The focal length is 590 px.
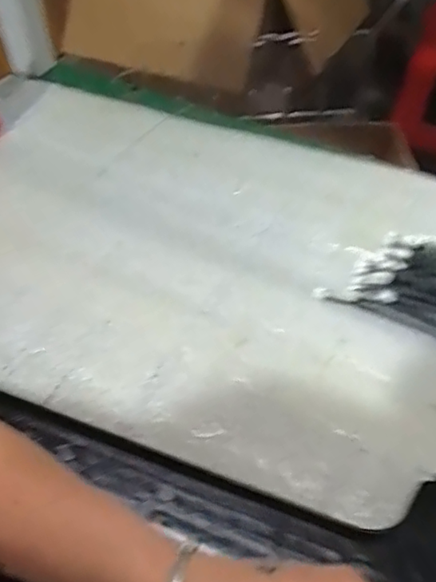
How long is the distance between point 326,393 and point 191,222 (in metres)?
0.206

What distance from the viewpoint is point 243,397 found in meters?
0.453

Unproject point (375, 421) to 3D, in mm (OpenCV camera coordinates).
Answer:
(117, 97, 445)

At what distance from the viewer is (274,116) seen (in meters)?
1.258

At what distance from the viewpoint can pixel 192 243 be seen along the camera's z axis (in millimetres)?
544

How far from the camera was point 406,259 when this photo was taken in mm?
512

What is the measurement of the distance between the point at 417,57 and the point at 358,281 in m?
1.235

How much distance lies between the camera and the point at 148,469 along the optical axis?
40.8cm

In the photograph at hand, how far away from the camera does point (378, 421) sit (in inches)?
17.54

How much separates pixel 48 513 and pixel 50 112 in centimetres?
53.5

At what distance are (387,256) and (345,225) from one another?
0.070 m

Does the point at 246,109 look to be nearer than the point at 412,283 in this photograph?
No

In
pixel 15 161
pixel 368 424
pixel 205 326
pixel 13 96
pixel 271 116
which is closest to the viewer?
pixel 368 424

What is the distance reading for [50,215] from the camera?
0.571 m

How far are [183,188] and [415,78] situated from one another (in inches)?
47.27

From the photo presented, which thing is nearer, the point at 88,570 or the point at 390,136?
the point at 88,570

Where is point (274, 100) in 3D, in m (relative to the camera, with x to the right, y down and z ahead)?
(0.115, -0.394, 1.255)

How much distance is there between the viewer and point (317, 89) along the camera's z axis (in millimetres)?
1386

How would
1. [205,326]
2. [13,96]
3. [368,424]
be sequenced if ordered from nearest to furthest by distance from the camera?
[368,424], [205,326], [13,96]

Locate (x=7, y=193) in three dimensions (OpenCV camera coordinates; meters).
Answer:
(-0.218, -0.101, 0.601)

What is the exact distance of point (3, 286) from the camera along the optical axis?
1.729 feet

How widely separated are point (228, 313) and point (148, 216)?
5.19 inches

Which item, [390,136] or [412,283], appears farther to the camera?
[390,136]
